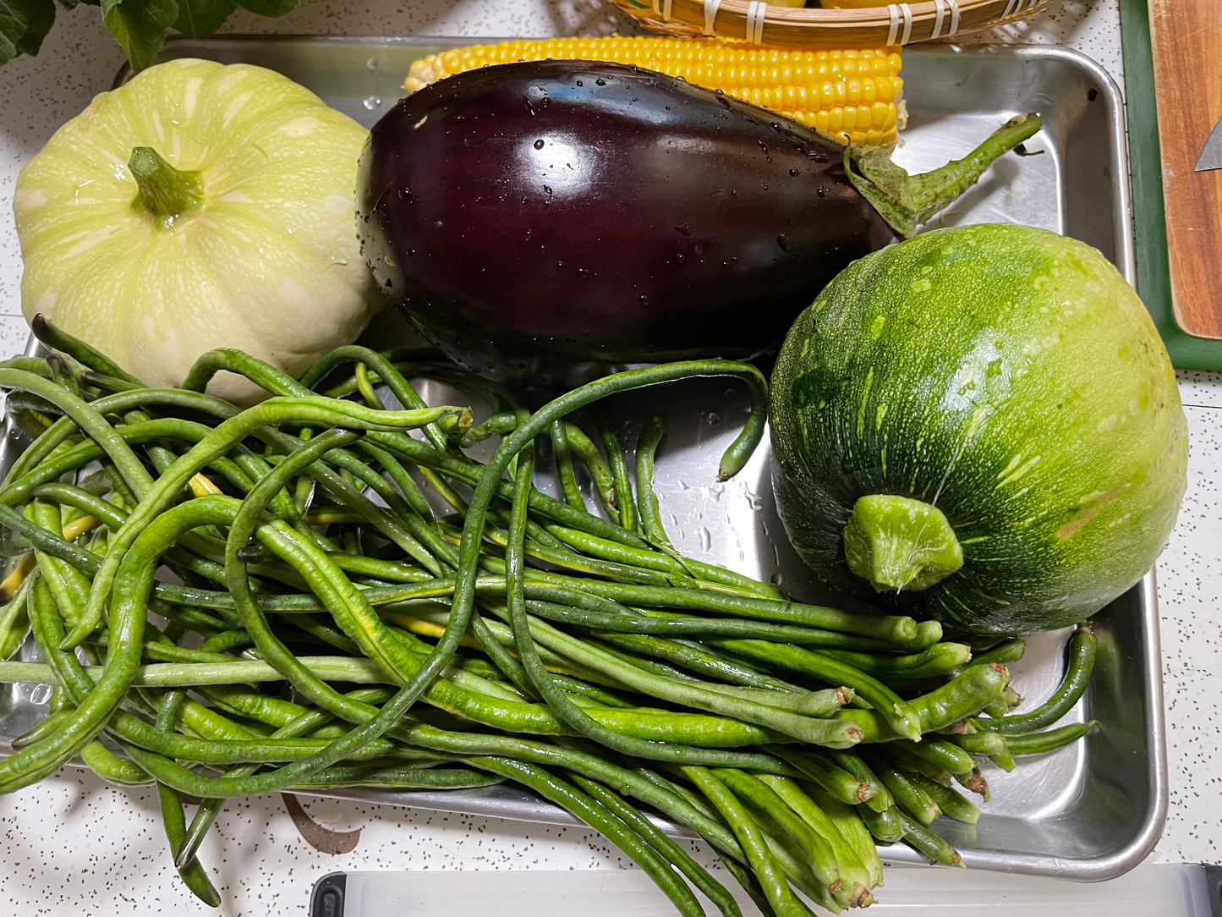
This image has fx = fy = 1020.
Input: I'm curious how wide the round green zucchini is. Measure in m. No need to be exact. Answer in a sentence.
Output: I'd estimate 0.13m.
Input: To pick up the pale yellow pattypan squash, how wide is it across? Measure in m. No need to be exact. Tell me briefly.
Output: Maybe 0.13m.
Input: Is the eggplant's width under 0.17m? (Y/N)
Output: Y
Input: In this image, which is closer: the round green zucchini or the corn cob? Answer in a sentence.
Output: The closer one is the round green zucchini.
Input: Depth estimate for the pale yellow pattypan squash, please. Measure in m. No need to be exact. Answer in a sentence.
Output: It's roughly 0.38m from the lens.
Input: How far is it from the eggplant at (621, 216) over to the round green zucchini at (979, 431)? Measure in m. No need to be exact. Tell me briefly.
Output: About 0.14m, straight-line.
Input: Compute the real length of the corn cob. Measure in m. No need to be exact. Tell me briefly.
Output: Roughly 0.19m.
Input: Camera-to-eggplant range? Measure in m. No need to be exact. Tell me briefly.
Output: Roughly 0.35m from the viewpoint.
